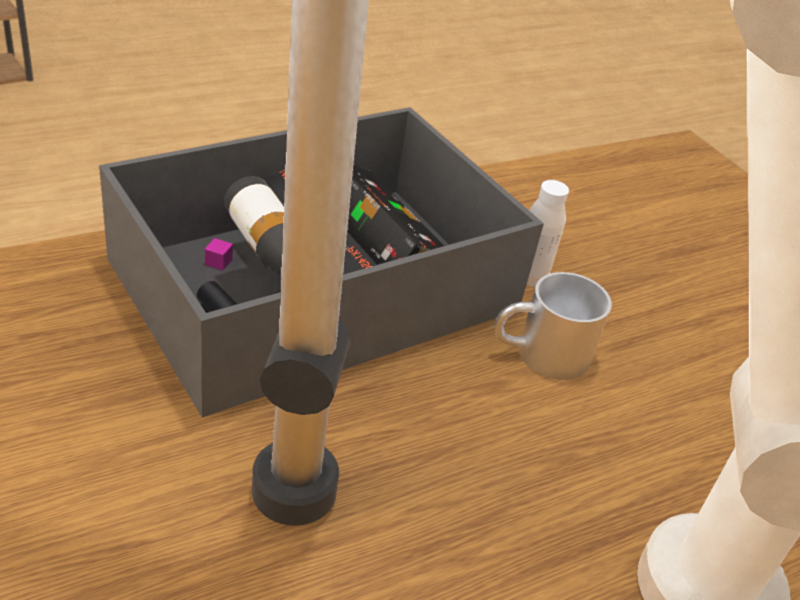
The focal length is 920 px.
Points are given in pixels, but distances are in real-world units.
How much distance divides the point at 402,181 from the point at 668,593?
61.4cm

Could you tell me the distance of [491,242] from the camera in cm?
92.7

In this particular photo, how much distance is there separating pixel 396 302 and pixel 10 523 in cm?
39.4

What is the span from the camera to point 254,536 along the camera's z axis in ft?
2.489

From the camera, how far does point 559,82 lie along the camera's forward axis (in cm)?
317.1

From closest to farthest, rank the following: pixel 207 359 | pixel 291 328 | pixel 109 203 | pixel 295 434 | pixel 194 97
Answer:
pixel 291 328 → pixel 295 434 → pixel 207 359 → pixel 109 203 → pixel 194 97

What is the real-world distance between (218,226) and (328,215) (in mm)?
495

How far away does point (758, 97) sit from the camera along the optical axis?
492 mm

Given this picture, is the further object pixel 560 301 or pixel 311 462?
pixel 560 301

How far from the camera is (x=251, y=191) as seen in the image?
92.4cm

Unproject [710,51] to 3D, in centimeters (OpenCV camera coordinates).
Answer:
(120.8, -96.6, 356.3)

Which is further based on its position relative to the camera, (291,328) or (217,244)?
(217,244)

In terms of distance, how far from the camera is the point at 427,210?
1127 mm

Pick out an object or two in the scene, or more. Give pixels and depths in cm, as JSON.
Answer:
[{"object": "bottle", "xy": [258, 218], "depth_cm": 90.2}, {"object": "block", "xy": [218, 254], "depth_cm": 100.0}]

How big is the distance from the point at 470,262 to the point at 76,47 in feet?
7.807

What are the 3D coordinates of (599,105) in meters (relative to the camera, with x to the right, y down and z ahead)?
(0.670, -0.653, 3.076)

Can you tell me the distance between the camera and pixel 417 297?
0.916 metres

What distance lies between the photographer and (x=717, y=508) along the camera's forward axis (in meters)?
0.693
